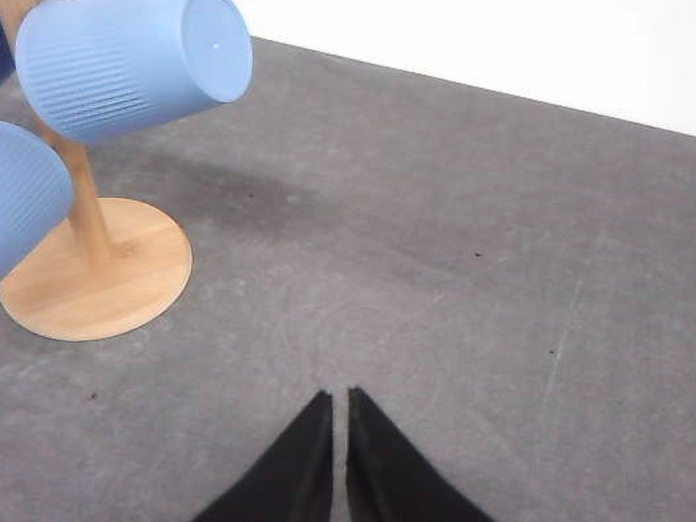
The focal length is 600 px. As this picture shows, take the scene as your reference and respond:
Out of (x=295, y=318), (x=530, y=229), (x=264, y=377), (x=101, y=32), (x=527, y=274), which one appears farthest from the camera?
(x=530, y=229)

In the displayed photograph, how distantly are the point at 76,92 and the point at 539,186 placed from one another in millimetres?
473

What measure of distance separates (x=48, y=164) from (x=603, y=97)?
2.051ft

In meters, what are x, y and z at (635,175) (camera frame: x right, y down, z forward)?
(0.315, -0.093, 0.667)

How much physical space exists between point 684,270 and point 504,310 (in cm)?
19.5

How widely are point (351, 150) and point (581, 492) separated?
15.33 inches

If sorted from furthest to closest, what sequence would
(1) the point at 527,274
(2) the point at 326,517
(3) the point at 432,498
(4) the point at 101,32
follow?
(1) the point at 527,274 → (4) the point at 101,32 → (2) the point at 326,517 → (3) the point at 432,498

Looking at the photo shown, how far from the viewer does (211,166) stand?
0.601 meters

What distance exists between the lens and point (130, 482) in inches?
15.33

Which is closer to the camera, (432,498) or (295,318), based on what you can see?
(432,498)

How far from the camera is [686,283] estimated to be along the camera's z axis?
1.859ft

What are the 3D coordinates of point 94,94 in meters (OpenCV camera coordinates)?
(-0.130, -0.085, 0.308)

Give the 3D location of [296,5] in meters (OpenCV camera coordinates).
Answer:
(-0.063, -0.313, 0.743)

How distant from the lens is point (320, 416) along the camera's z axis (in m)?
0.112

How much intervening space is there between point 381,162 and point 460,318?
207mm

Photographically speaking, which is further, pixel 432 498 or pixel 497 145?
pixel 497 145

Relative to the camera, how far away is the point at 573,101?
0.740 m

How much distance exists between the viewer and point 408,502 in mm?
80

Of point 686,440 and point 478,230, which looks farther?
point 478,230

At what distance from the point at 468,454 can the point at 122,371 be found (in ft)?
0.847

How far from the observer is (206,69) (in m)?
0.301

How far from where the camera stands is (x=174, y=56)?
0.945ft

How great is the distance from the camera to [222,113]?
660 millimetres
